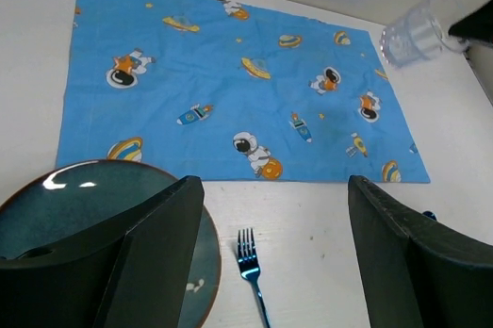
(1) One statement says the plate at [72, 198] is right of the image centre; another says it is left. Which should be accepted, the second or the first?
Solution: the second
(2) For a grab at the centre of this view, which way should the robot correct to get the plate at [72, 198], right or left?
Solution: left
